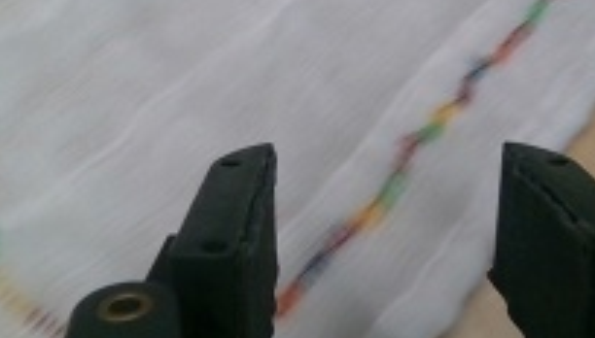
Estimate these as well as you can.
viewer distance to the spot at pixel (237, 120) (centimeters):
16.7
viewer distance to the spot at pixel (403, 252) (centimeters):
15.1
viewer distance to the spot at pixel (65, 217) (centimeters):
15.3
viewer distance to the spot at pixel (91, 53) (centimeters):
17.4
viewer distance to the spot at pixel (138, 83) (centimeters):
17.1
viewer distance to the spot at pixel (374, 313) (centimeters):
14.5
